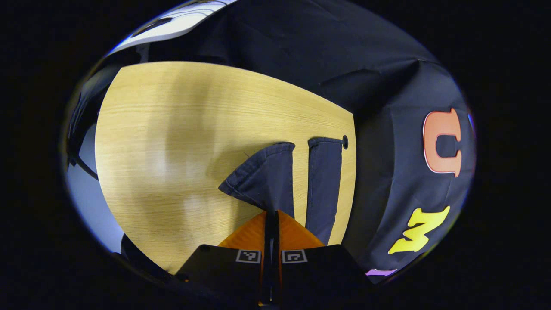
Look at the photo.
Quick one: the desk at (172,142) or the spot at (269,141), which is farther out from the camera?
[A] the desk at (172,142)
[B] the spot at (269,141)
B
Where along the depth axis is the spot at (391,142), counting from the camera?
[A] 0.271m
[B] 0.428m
B
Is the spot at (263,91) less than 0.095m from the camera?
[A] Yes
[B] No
B
